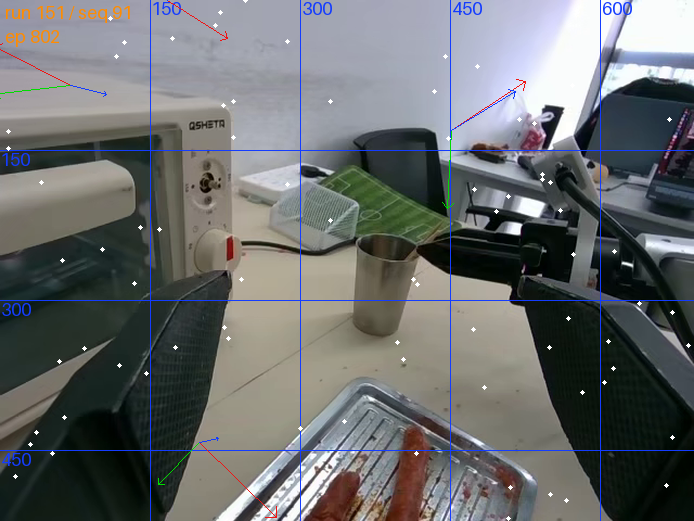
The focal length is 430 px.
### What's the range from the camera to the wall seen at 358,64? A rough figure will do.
About 94 cm.

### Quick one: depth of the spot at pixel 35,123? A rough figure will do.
About 20 cm.

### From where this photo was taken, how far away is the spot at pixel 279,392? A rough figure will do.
About 33 cm.

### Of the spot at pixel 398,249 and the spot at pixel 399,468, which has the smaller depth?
The spot at pixel 399,468.

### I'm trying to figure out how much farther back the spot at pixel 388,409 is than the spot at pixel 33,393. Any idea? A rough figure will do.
About 9 cm.

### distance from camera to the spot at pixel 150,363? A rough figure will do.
About 6 cm.

